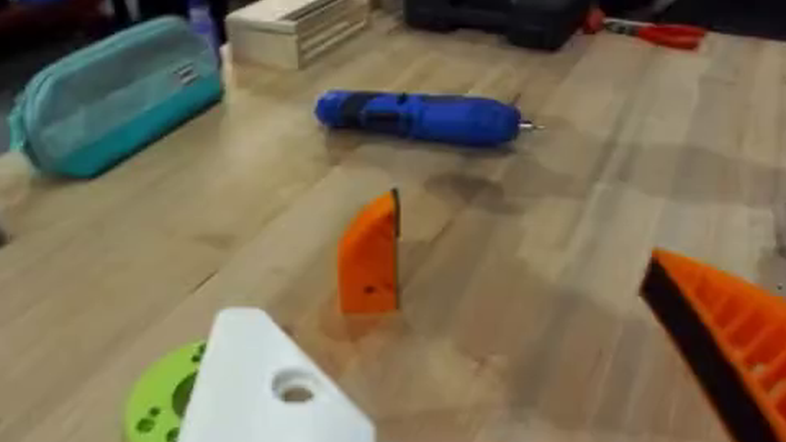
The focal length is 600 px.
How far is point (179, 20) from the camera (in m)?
0.657
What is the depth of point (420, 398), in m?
0.360
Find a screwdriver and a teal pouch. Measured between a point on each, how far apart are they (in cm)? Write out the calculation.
Screwdriver: pixel (472, 121), depth ~ 56.9 cm
Teal pouch: pixel (108, 99), depth ~ 58.1 cm
Offset across the image ~ 35.3 cm
Depth offset = 58.1 - 56.9 = 1.2 cm
Straight-line distance = sqrt(offset across the image**2 + depth offset**2) = sqrt(35.3**2 + 1.2**2) = 35.3 cm
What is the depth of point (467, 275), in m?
0.446
